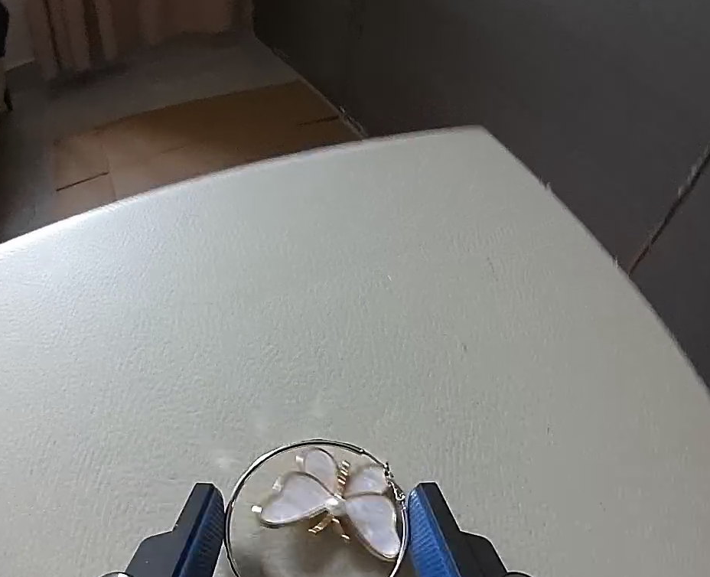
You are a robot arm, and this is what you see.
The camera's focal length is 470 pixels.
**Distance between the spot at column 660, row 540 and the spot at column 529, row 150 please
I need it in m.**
About 0.618 m

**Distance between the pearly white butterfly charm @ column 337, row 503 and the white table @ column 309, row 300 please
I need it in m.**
About 0.074 m

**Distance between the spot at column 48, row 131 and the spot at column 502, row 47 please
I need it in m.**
About 1.059 m

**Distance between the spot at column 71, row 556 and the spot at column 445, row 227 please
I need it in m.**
About 0.187 m

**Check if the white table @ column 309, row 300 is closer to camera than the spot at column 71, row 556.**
No

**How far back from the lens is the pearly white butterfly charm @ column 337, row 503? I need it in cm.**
About 11.8 cm

